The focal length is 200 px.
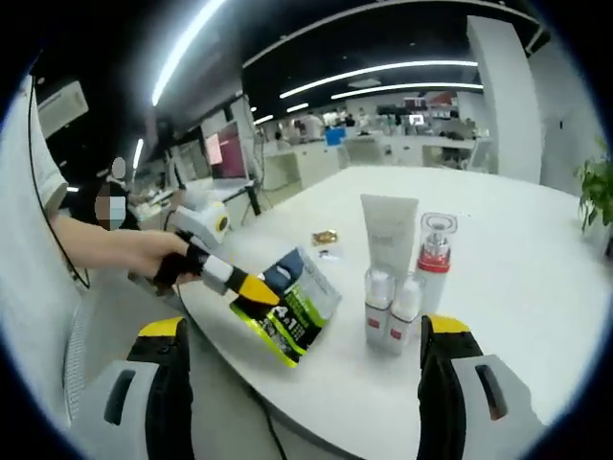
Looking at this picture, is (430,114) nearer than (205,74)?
No

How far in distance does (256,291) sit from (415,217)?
188 mm

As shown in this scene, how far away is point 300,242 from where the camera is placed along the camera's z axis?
526 millimetres

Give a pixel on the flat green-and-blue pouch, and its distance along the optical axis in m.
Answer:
(300, 306), 0.252 m

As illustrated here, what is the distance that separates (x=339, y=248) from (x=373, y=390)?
32.4 centimetres

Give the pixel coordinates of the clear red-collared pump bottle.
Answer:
(436,250)

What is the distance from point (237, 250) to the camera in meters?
0.56

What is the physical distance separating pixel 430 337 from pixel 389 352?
184 mm

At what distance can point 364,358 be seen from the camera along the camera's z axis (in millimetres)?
218

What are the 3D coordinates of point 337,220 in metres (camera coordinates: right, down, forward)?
(0.101, -0.029, 0.588)

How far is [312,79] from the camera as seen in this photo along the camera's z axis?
13.095 feet

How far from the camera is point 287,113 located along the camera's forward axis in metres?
4.80

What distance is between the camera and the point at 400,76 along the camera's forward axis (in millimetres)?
3527

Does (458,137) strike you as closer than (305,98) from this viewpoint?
Yes

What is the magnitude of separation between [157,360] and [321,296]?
0.25 metres

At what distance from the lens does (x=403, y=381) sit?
0.17 meters

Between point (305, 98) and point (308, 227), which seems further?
point (305, 98)

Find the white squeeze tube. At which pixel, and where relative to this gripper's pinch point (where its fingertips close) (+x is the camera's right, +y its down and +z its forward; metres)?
(388, 233), offset (0.076, -0.053, 0.068)

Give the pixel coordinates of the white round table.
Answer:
(536, 269)

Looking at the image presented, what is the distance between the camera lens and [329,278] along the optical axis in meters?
0.38

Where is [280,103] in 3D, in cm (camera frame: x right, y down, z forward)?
(-61.6, -342.5, 464.7)
